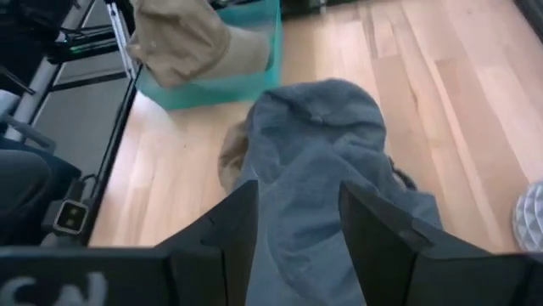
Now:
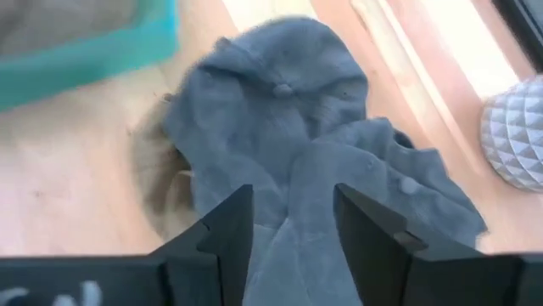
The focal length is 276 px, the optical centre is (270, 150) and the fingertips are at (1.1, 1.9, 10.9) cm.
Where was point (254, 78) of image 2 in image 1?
[298, 106]
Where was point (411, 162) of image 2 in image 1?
[408, 200]
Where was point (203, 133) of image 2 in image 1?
[255, 131]
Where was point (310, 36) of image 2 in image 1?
[340, 90]
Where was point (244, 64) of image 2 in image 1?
[291, 96]
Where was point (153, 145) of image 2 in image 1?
[238, 131]
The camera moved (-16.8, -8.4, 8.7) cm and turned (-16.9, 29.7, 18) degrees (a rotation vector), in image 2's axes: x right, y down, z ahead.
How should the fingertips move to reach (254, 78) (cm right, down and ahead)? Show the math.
In image 1: (298, 106)
Lens distortion: small
Corrected for the turn = (298, 106) rotated by (16.9, -29.7, -18) degrees = (109, 23)
Shift in x = 109 - 254 = -145 px
Pixels from centre = 109 - 270 = -161 px
Depth = (focal length * move right - pixels from centre * move ahead) / shift = (276 * (-16.8) - (-161) * 8.7) / (-145) = (-4636.8 - (-1400.7)) / (-145) = -3236.1 / (-145) = 22.3 cm
Right of the camera = (x - centre x) * depth / focal length = (254 - 270) * 22.3 / 276 = -1.3 cm
Down from the camera = (y - centre y) * depth / focal length = (78 - 150) * 22.3 / 276 = -5.8 cm
From the fingertips = (right, down, depth) - fingertips = (-1.3, -5.8, 22.3) - (1.1, 1.9, 10.9) = (-2.4, -7.7, 11.4) cm
Between the fingers? no
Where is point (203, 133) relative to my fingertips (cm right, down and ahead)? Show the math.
In image 1: (255, 131)
Lens distortion: small
Corrected for the turn = (255, 131) rotated by (16.9, -29.7, -18) degrees = (63, 66)
Shift in x = 63 - 203 = -140 px
Pixels from centre = 63 - 270 = -207 px
Depth = (focal length * move right - pixels from centre * move ahead) / shift = (276 * (-16.8) - (-207) * 8.7) / (-140) = (-4636.8 - (-1800.9)) / (-140) = -2835.9 / (-140) = 20.3 cm
Right of the camera = (x - centre x) * depth / focal length = (203 - 270) * 20.3 / 276 = -4.9 cm
Down from the camera = (y - centre y) * depth / focal length = (133 - 150) * 20.3 / 276 = -1.3 cm
From the fingertips = (right, down, depth) - fingertips = (-4.9, -1.3, 20.3) - (1.1, 1.9, 10.9) = (-6.0, -3.2, 9.4) cm
Between the fingers? no
